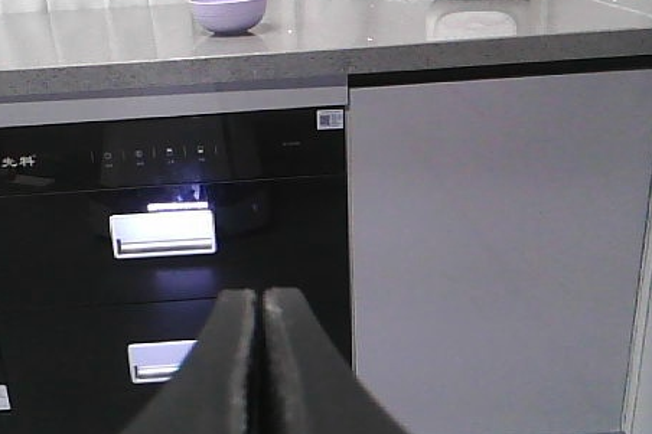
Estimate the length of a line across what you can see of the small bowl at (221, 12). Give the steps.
True span ≈ 11.4 cm
Edges: (192, 12), (263, 12)
Span in pixels = 263 - 192 = 71 px
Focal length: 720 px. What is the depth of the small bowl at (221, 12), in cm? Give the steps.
Distance from the camera = focal length * true span / span in pixels = 720 * 11.4 / 71 = 115.6 cm
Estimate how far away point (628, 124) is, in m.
1.062
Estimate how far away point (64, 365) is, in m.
1.218
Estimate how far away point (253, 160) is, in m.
1.091
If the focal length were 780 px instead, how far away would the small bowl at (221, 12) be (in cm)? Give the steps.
Distance from the camera = focal length * true span / span in pixels = 780 * 11.4 / 71 = 125.2 cm
